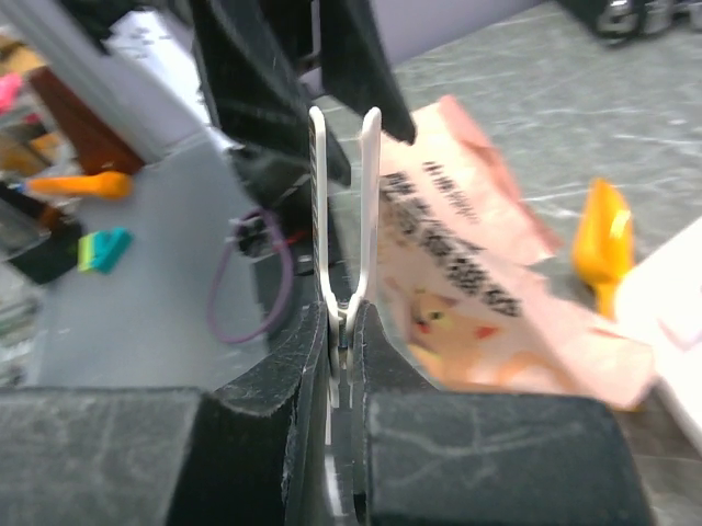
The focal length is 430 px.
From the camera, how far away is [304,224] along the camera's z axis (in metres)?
0.581

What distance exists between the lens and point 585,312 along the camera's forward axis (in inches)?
11.14

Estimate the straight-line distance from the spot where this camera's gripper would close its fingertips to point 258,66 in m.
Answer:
0.120

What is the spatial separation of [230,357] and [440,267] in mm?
318

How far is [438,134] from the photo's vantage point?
1.239 ft

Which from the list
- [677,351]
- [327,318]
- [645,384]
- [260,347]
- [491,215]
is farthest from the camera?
[260,347]

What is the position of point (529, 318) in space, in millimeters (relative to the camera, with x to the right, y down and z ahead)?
(112, 38, 283)

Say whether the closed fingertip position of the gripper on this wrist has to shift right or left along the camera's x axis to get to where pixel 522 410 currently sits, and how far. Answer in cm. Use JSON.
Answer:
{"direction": "right", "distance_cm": 1.8}

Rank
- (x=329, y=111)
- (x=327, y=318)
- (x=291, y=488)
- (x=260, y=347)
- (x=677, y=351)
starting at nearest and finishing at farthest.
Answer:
(x=291, y=488)
(x=327, y=318)
(x=677, y=351)
(x=260, y=347)
(x=329, y=111)

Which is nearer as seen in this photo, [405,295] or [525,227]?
[525,227]

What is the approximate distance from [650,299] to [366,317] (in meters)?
0.276

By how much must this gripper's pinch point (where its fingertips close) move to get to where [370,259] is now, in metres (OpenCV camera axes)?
(0.009, -0.019, 0.003)

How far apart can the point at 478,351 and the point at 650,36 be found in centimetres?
55.1

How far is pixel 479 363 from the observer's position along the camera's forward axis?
0.340 meters

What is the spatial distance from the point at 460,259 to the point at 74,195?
0.785 meters

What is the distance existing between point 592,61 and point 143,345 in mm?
738

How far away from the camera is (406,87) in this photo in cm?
69.4

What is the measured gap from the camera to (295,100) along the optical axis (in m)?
0.197

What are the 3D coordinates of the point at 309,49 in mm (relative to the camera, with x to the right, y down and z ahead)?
(-29, -123, 251)

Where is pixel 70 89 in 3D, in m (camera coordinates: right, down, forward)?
(-0.451, -0.268, 0.666)

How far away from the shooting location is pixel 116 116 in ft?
2.315

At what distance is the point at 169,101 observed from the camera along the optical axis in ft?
2.422

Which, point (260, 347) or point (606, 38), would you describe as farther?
point (606, 38)

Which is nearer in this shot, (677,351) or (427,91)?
(677,351)

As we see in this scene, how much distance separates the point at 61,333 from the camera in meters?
0.643

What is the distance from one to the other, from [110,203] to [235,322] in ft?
1.332

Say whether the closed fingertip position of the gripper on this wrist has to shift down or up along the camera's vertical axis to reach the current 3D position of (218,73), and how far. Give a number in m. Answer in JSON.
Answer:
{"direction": "up", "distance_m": 0.108}
